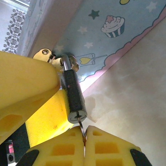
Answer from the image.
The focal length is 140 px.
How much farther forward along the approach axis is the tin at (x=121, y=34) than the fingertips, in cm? 3.9 cm
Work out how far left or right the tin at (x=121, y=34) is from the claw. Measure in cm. 2.9 cm right
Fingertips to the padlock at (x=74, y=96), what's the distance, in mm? 28 mm
